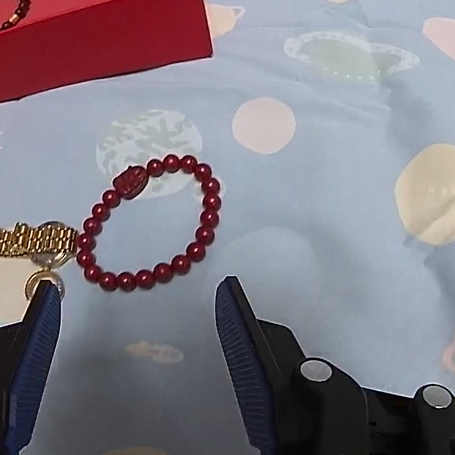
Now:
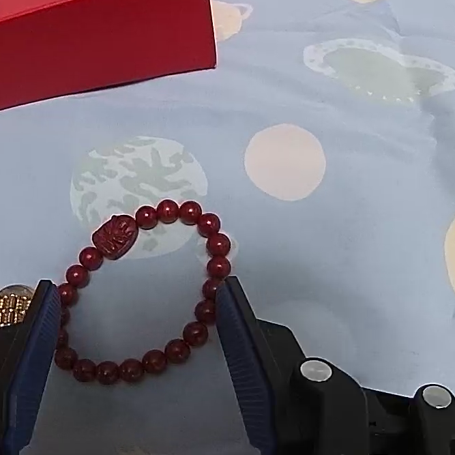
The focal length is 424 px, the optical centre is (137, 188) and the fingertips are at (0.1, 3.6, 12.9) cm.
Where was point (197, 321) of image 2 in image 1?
[197, 242]
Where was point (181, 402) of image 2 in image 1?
[182, 305]
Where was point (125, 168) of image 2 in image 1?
[139, 132]
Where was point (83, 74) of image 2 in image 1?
[106, 63]
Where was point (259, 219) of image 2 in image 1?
[242, 167]
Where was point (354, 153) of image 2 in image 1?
[321, 118]
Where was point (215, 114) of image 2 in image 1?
[211, 91]
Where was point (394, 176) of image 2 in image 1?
[353, 135]
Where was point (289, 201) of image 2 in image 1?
[266, 154]
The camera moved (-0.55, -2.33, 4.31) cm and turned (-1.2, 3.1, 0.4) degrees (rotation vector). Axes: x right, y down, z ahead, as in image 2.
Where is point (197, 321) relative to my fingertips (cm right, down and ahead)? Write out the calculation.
In image 1: (197, 242)
Lens distortion: small
Corrected for the turn = (197, 242) rotated by (1.2, -3.1, -0.4) degrees = (174, 232)
Disparity in y = 232 − 321 = -89 px
Pixels from centre = 232 − 188 = 44 px
Depth = (focal length × move down − pixels from centre × move ahead) / disparity = (424 × (-2.33) − 44 × 4.31) / (-89) = (-987.92 − 189.64) / (-89) = -1177.56 / (-89) = 13.2 cm
Right of the camera ≈ 2.0 cm
Down from the camera ≈ 4.4 cm
From the fingertips = (right, down, depth) − fingertips = (2.0, 4.4, 13.2) − (0.1, 3.6, 12.9) = (1.9, 0.8, 0.3) cm
Between the fingers? yes
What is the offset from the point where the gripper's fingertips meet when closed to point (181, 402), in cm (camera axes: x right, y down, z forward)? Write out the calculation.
In image 1: (182, 305)
Lens distortion: too large to triangulate
Depth by eye ≈ 11.6 cm
Right of the camera ≈ 1.3 cm
Down from the camera ≈ 6.5 cm
From the fingertips = (right, down, depth) − fingertips = (1.3, 6.5, 11.6) − (0.1, 3.6, 12.9) = (1.2, 2.9, -1.3) cm
Between the fingers? no
